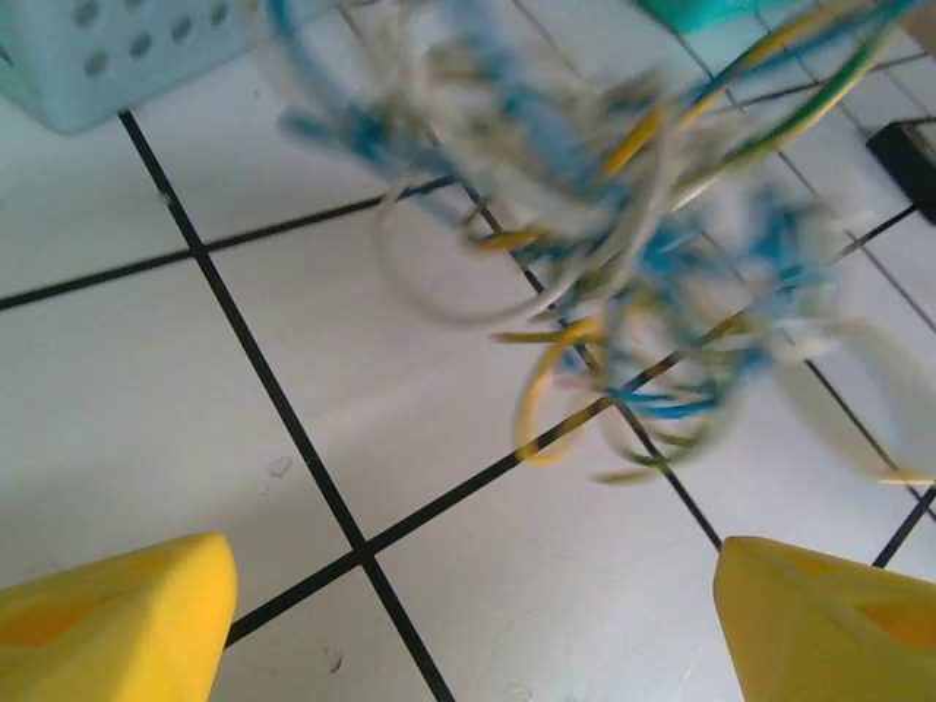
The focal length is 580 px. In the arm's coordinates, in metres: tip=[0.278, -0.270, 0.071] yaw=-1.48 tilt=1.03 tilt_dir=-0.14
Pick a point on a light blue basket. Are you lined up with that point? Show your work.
Light blue basket: pixel (79, 59)
Spot straight below the gripper: (383, 608)
Error right in the picture ≈ -0.100 m
Error up in the picture ≈ 0.127 m
Picture right, in the arm's axes = (cos(yaw), sin(yaw)) = (cos(-1.48), sin(-1.48)) = (0.091, -0.996)
Picture up, in the arm's axes = (-sin(yaw), cos(yaw)) = (0.996, 0.091)
Move = error right × picture right + error up × picture up = -0.100 × (0.091, -0.996) + 0.127 × (0.996, 0.091) = (0.117, 0.111) m
Target = tip + move = (0.278, -0.270) + (0.117, 0.111) = (0.395, -0.159) m
Distance to move = √(0.117² + 0.111²) = 0.161 m
Lined up (within 0.02 m)? 0.161 ≥ 0.02, so no
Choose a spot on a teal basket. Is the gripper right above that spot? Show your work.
Teal basket: pixel (683, 22)
Spot straight below the gripper: (383, 608)
Error right in the picture ≈ 0.146 m
Error up in the picture ≈ 0.310 m
Picture right, in the arm's axes = (cos(yaw), sin(yaw)) = (cos(-1.48), sin(-1.48)) = (0.091, -0.996)
Picture up, in the arm's axes = (-sin(yaw), cos(yaw)) = (0.996, 0.091)
Move = error right × picture right + error up × picture up = 0.146 × (0.091, -0.996) + 0.310 × (0.996, 0.091) = (0.322, -0.117) m
Target = tip + move = (0.278, -0.270) + (0.322, -0.117) = (0.600, -0.387) m
Distance to move = √(0.322² + (-0.117)²) = 0.343 m
Lined up (within 0.02 m)? 0.343 ≥ 0.02, so no
